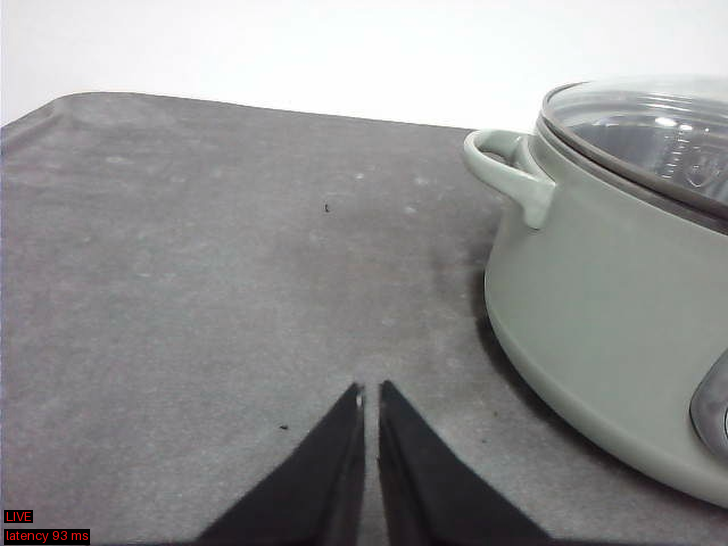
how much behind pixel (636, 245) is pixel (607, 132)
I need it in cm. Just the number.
13
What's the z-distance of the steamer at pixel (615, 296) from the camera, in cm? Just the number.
21
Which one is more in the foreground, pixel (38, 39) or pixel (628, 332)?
pixel (628, 332)
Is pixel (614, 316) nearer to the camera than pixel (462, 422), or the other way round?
pixel (614, 316)
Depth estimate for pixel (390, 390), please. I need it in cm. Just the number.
10
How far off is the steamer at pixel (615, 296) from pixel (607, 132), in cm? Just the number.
16
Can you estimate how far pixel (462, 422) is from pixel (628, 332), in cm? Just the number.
10
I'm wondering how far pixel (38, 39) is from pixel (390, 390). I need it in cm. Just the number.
76
